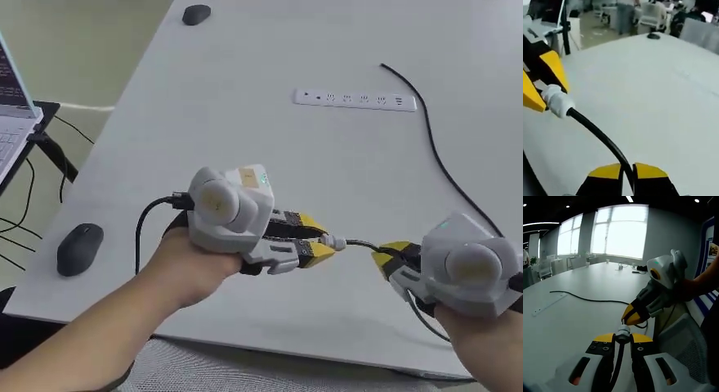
The gland seen at (558,102) sits 10.3 centimetres from the camera.
The point at (645,68) sits 54.4 centimetres from the camera.
The point at (640,36) sits 94.7 centimetres from the camera.
The point at (621,17) sits 317.8 centimetres from the camera.
The point at (626,112) sits 35.4 centimetres from the camera.
The point at (676,8) sits 294.8 centimetres from the camera.
